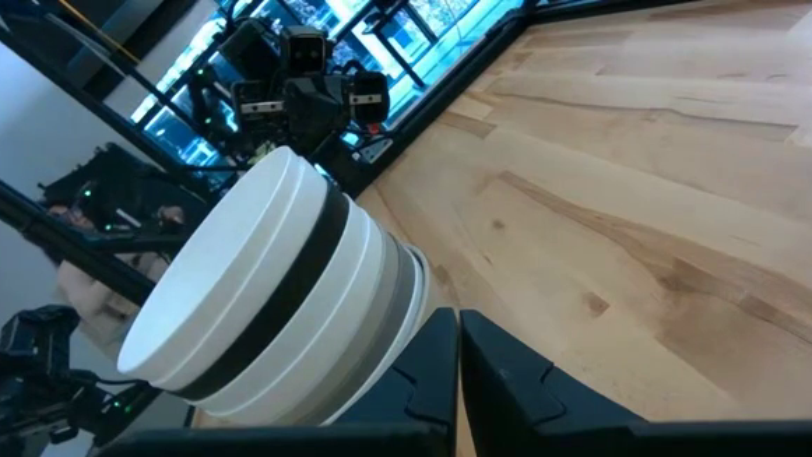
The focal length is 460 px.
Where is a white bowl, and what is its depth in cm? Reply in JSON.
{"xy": [232, 263], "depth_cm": 21.1}
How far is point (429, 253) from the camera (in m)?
0.450
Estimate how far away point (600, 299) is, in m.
0.272
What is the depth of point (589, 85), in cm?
45.2
